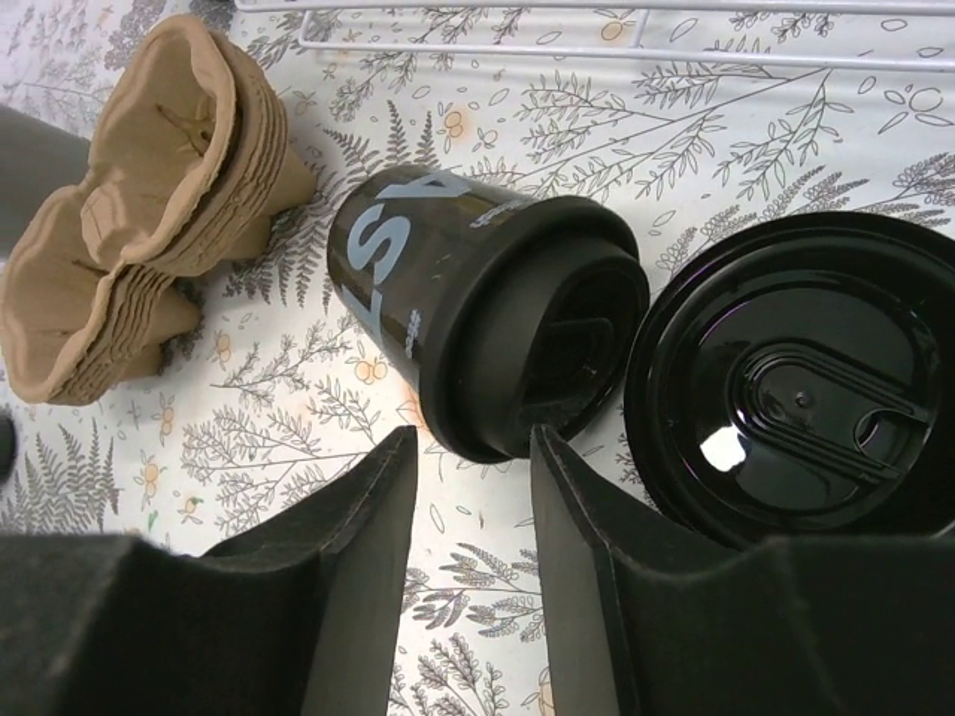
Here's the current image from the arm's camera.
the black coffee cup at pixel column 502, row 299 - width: 8 cm.
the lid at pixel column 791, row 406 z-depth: 15 cm.
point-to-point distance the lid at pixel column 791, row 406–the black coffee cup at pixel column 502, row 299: 8 cm.
